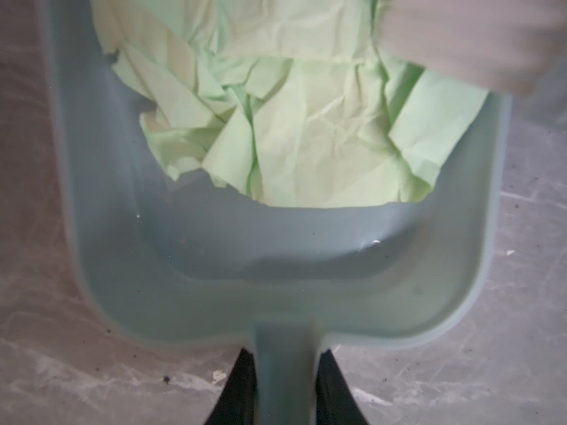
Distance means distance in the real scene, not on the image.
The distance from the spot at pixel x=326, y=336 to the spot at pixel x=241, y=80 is 7cm.
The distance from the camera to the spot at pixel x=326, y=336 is 7cm.
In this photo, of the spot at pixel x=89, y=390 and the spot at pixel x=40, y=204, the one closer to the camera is the spot at pixel x=40, y=204.
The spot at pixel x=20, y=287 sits 9cm from the camera.
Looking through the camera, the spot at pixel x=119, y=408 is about 11cm away.
